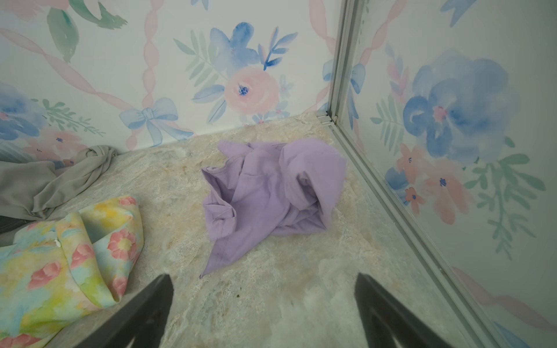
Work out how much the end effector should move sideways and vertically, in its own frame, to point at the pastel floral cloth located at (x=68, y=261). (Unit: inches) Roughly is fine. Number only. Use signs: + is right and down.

[-11, 5]

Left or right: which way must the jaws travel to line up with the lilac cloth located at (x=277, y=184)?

right

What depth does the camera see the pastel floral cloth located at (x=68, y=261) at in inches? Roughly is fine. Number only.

11

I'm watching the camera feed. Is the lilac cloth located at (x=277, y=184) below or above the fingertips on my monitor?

above

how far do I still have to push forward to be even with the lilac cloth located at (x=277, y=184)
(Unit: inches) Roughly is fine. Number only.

10

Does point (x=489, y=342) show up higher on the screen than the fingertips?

no

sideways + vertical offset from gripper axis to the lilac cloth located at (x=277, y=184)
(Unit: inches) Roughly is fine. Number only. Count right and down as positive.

[1, 3]

